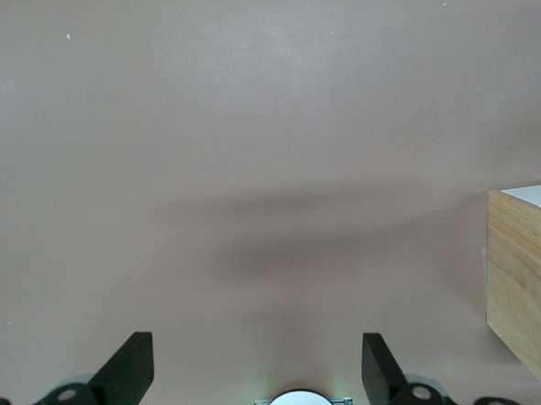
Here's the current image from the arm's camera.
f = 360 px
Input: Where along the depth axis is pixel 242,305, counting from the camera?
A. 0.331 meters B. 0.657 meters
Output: B
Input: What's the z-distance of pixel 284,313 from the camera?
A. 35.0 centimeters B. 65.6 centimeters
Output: B
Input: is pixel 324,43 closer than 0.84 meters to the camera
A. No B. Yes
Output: B
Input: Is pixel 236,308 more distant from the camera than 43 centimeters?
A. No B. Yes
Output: B
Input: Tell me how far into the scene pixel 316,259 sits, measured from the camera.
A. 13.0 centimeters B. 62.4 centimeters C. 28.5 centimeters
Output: B
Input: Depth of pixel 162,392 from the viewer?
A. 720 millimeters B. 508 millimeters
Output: A
